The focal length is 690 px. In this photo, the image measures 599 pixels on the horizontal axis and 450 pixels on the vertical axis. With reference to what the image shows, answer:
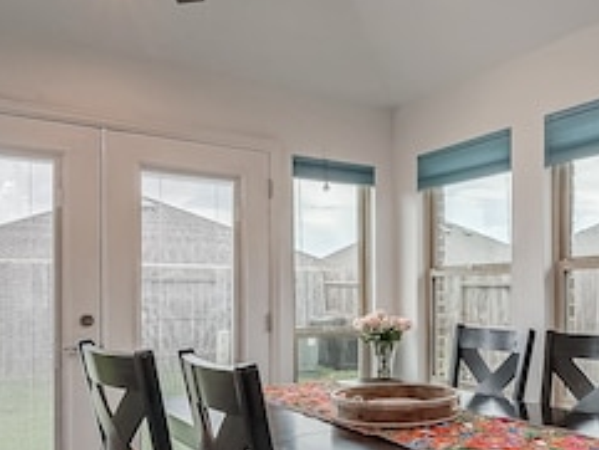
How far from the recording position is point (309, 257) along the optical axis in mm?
4186

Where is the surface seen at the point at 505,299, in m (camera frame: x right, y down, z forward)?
(1.14, 0.41, 3.58)

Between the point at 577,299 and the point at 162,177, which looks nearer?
the point at 577,299

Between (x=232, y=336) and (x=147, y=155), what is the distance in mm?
1057

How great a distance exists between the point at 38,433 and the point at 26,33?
1865 mm

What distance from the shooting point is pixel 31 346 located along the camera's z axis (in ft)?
11.4

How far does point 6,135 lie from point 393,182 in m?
2.15

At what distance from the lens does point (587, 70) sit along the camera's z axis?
9.84 feet

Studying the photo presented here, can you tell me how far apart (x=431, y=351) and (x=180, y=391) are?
1.46 meters

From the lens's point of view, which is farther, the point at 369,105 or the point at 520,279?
the point at 369,105

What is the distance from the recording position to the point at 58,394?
11.4 ft

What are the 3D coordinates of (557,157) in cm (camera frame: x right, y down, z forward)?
(126, -32, 315)

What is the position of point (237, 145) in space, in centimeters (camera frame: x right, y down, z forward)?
(-30, -43, 394)

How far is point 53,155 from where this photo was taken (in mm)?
3553

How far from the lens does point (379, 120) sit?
4416 mm

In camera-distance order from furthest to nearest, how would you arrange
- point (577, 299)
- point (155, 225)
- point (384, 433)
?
point (155, 225) > point (577, 299) > point (384, 433)

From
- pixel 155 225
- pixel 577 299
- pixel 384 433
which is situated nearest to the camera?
pixel 384 433

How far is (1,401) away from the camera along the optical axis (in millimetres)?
3394

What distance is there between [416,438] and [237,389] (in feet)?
2.20

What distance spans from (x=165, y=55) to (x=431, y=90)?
1484 millimetres

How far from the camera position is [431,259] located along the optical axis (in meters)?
4.18

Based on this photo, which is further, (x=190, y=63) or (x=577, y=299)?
(x=190, y=63)

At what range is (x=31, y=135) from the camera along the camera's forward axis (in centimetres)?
350
